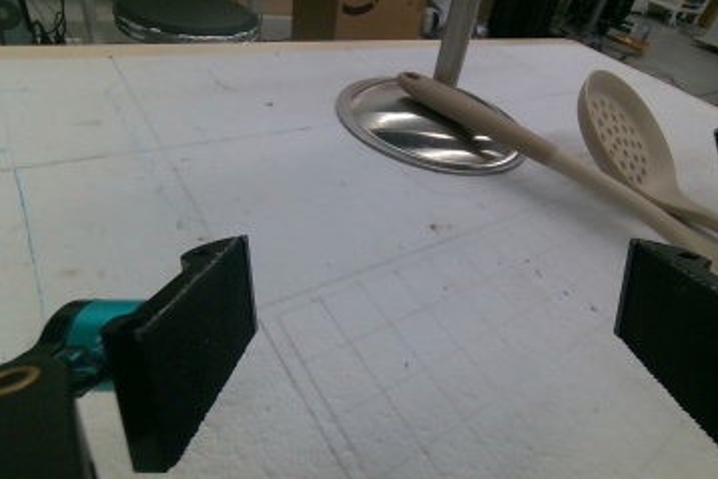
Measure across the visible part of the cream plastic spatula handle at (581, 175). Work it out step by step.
Real span ≈ 24.3 cm
Edge pixels: (399, 74), (716, 251)
Apparent span = sqrt((716 - 399)^2 + (251 - 74)^2) = 363 px
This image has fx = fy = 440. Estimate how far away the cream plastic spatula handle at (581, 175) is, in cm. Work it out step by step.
Distance from the camera = focal length * real span / apparent span = 440 * 24.3 / 363 = 29.5 cm
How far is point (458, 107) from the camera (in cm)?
30.6
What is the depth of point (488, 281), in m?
0.21
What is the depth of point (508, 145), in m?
0.29
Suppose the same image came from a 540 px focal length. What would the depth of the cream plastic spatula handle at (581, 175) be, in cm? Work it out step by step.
Distance from the camera = focal length * real span / apparent span = 540 * 24.3 / 363 = 36.1 cm
